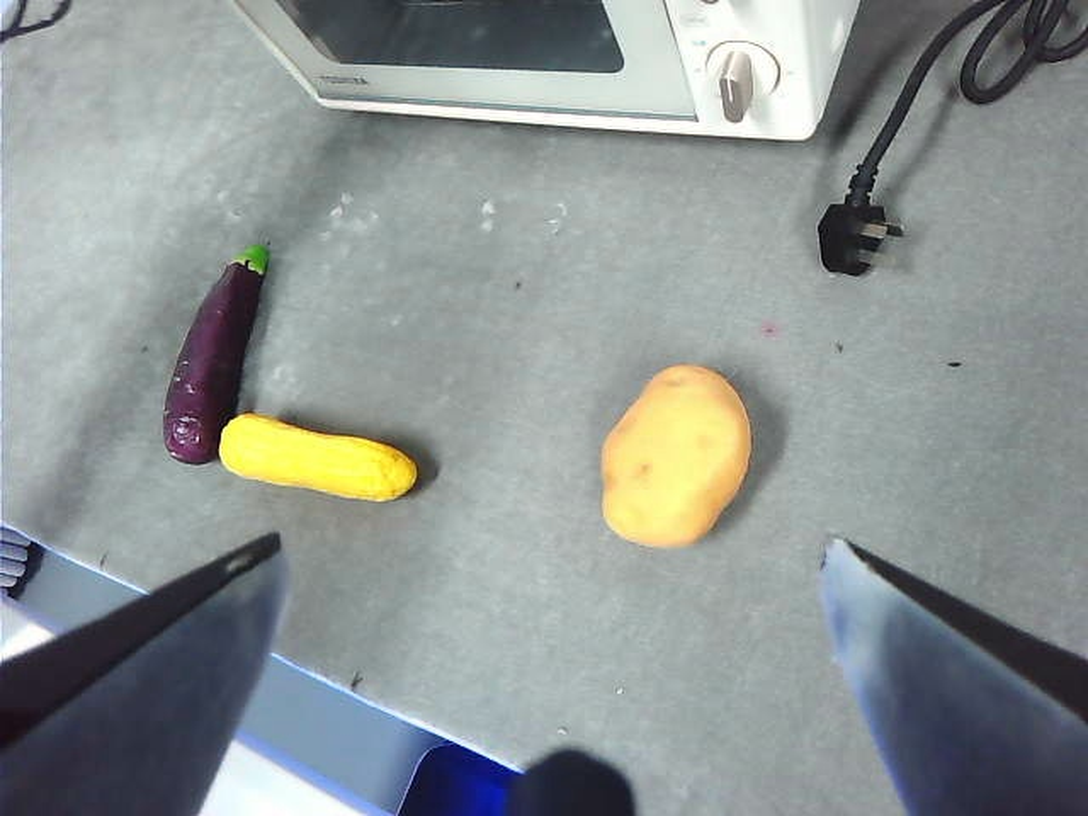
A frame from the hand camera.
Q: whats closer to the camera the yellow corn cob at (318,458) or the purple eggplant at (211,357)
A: the yellow corn cob
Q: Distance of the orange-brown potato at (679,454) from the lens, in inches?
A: 13.7 inches
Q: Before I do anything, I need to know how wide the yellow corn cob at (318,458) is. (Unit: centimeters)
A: 3.5 centimeters
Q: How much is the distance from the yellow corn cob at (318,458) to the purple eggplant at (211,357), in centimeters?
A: 12.9 centimeters
